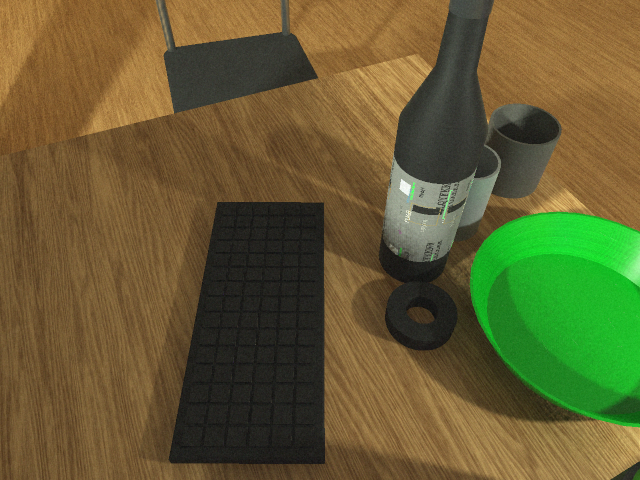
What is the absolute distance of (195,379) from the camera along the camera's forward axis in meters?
0.458

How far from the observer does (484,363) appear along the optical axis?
48.8 cm

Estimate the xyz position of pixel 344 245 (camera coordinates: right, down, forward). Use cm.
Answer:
(2.9, 0.6, 58.4)

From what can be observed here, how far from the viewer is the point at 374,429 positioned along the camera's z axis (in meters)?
0.446

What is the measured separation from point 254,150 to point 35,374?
1.239 feet

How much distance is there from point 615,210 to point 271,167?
1.594 meters

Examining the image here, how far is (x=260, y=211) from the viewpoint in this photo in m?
0.595

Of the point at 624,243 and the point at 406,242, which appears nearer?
the point at 406,242

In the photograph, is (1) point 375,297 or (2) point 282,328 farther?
(1) point 375,297

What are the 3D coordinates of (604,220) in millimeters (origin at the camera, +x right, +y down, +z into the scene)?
(312, -21, 550)

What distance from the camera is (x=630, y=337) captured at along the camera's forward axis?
0.503 meters

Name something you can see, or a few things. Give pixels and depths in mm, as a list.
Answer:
- bottle (437, 152): 409 mm
- mug (517, 155): 585 mm

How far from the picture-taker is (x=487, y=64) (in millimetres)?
2432

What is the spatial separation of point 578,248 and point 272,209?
0.353 m

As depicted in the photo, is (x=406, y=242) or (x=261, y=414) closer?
(x=261, y=414)

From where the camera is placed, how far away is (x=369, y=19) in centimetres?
272.2

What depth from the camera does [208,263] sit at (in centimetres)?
54.8

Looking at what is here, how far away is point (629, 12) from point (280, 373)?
3.229 meters
